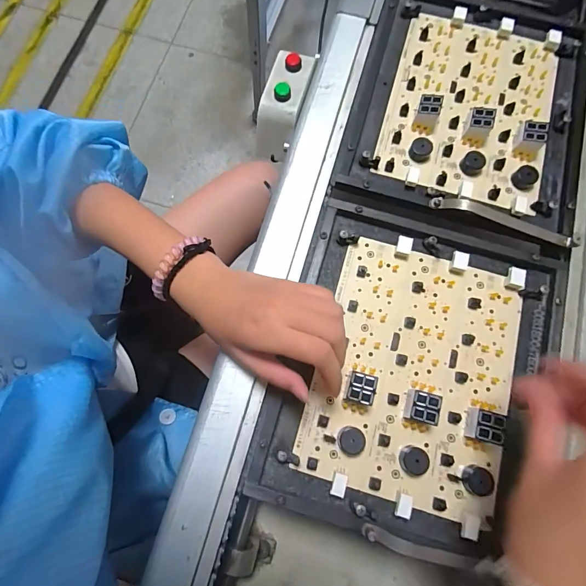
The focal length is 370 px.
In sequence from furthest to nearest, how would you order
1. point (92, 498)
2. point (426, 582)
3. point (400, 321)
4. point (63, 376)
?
1. point (426, 582)
2. point (400, 321)
3. point (63, 376)
4. point (92, 498)

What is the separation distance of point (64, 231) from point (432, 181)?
0.35 m

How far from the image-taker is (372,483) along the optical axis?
0.31 m

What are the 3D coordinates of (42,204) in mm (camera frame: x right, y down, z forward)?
(-214, -76, 310)

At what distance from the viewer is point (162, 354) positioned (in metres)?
0.54

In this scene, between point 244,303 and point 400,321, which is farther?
point 400,321

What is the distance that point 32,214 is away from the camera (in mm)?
306

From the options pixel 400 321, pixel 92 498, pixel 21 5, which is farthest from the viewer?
pixel 21 5

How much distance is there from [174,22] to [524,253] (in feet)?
4.95

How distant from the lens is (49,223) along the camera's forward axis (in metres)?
0.32

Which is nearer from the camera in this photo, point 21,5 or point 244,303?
point 244,303

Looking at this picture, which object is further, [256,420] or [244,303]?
[256,420]

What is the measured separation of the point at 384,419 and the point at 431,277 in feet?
0.45

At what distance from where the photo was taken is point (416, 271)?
354mm

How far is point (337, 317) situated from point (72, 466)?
0.21 meters

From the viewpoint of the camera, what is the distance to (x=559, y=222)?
0.37 meters

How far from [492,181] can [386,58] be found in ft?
0.59

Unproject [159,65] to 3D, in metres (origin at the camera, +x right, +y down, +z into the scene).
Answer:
(-0.466, -0.796, 1.268)

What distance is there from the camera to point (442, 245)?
35.8cm

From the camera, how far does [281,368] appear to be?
0.28m

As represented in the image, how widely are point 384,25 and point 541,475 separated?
45.9 centimetres

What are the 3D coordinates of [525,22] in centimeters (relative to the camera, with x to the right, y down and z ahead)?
(26.7, -31.1, 42.5)

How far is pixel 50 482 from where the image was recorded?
0.751 ft
